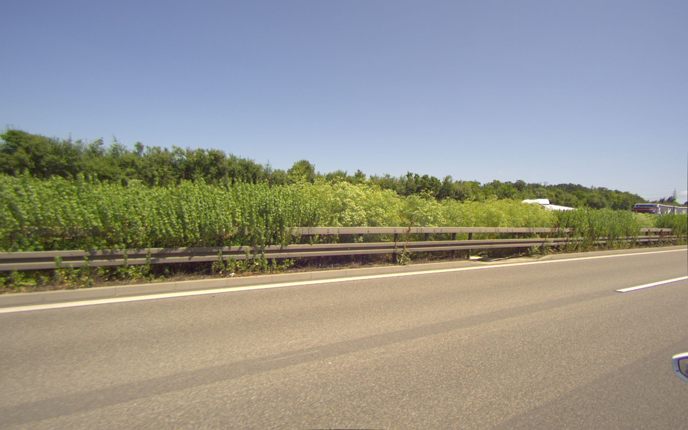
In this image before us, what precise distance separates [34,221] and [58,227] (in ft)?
1.17

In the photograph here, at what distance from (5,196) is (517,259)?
548 inches

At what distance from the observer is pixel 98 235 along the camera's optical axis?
7.23 metres

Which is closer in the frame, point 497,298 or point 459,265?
point 497,298

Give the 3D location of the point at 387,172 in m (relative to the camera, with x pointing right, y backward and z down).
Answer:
(5.13, -44.42, -5.47)

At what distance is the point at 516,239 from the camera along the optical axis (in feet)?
46.6

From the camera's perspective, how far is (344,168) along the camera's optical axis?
40637 mm

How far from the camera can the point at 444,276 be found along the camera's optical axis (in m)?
8.94

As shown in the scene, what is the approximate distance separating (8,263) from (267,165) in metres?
30.6

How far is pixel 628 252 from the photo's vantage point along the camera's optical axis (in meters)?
16.8

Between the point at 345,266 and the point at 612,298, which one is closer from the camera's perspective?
the point at 612,298

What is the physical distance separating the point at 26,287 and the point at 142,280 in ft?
5.71

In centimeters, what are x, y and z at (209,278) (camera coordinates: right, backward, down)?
(-286, -736, 122)

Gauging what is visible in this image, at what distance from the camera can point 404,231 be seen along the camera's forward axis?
1079 centimetres

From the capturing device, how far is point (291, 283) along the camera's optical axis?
7.62 metres

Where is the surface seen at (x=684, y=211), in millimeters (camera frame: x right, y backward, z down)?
(24630, -25726, -427)

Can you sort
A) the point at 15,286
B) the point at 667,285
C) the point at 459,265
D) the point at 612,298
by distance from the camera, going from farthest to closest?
the point at 459,265, the point at 667,285, the point at 612,298, the point at 15,286

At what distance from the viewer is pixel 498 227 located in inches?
538

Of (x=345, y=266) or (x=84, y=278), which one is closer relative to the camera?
(x=84, y=278)

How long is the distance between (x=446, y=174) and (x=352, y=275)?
43.3 metres

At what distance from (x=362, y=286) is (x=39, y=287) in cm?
580

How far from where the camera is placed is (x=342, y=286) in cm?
747

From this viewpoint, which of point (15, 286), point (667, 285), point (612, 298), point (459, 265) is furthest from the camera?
point (459, 265)
